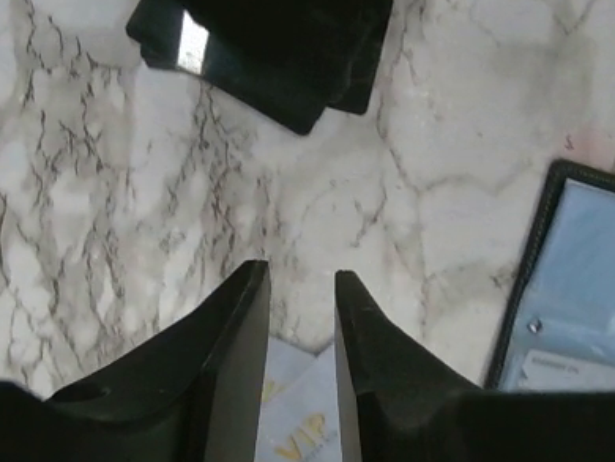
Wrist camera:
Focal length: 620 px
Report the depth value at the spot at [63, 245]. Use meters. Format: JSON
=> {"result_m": 0.261}
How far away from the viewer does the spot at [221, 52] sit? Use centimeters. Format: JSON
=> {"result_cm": 25.4}
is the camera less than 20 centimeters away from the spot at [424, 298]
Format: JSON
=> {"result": false}
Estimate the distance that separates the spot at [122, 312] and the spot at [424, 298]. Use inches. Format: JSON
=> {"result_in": 5.3}
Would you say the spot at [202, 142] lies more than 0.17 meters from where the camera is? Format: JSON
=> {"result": true}
